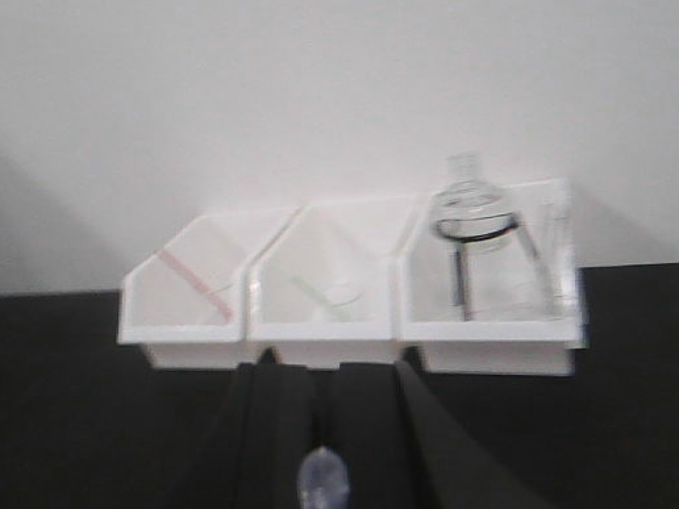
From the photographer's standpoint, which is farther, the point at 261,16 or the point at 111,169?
the point at 111,169

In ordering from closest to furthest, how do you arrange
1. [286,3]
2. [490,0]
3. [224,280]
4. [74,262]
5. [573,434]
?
[573,434] < [490,0] < [286,3] < [224,280] < [74,262]

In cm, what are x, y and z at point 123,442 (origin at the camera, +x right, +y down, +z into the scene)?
(-20.8, 18.1, 62.8)

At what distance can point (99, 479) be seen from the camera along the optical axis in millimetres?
584

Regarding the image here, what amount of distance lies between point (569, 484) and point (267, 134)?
1.660 ft

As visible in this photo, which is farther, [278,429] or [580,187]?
[580,187]

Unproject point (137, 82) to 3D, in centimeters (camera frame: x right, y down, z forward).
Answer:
(-25.2, -21.6, 80.4)

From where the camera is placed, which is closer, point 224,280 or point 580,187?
point 580,187

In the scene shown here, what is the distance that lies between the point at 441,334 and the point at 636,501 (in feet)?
0.635

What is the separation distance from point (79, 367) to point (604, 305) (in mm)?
599

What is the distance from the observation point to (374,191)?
782 mm

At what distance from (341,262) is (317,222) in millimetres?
57

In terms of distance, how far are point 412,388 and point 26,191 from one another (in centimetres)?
96.4

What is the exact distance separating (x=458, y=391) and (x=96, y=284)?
0.628 meters

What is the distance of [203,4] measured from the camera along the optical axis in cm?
73.3

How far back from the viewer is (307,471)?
8.9 centimetres

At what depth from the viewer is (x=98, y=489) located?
1.876 feet

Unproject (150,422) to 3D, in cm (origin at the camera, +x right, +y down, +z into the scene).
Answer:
(-18.8, 16.8, 64.9)

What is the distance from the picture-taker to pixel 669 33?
61.7 cm

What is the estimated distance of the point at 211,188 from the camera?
848mm

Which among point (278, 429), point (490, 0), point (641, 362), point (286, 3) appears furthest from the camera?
point (286, 3)

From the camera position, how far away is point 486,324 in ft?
1.859

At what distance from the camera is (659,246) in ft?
2.339
